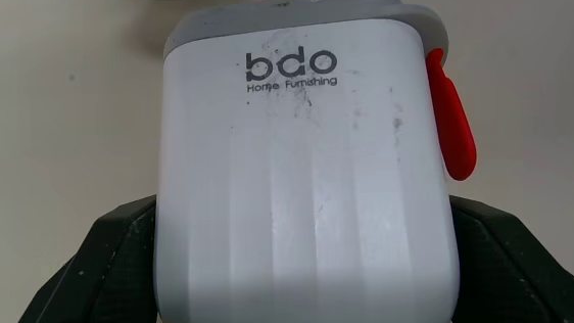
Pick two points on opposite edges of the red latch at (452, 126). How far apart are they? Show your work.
Real span ~ 3.2 cm
Endpoints: (432, 51), (466, 177)
Apparent span = sqrt((466 - 432)**2 + (177 - 51)**2) = 131 px
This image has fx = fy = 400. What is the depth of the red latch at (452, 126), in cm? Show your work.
Depth = focal length * real span / apparent span = 400 * 3.2 / 131 = 9.8 cm
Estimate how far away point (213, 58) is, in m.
0.088
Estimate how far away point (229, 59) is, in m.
0.087
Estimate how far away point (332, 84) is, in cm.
8.1
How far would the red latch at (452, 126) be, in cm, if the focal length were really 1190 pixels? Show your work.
Depth = focal length * real span / apparent span = 1190 * 3.2 / 131 = 29.1 cm
